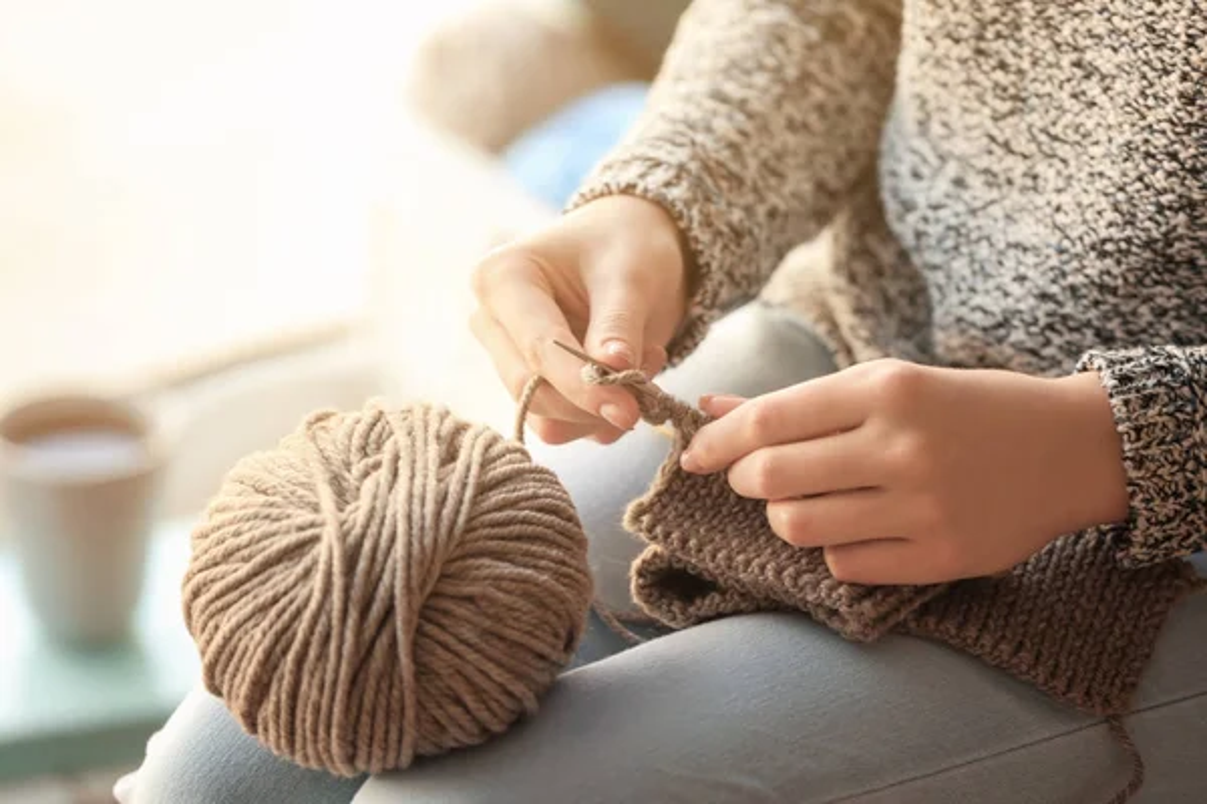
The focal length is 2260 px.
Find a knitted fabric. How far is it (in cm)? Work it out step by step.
Position in the image: (990, 616)
Opposite edges: (628, 519), (1153, 646)
Apparent size = sqrt((1153 - 628)**2 + (646 - 519)**2) = 540 px
Physical size ~ 17.5 cm
Distance = focal length * physical size / apparent size = 2260 * 17.5 / 540 = 73.2 cm
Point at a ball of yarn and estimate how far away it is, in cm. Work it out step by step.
Position in the image: (385, 589)
Opposite edges: (196, 642), (582, 533)
Apparent size = sqrt((582 - 196)**2 + (642 - 533)**2) = 401 px
Physical size ~ 12.0 cm
Distance = focal length * physical size / apparent size = 2260 * 12.0 / 401 = 67.6 cm
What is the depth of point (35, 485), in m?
0.99
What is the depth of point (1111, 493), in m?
0.71
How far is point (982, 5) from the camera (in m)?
0.80
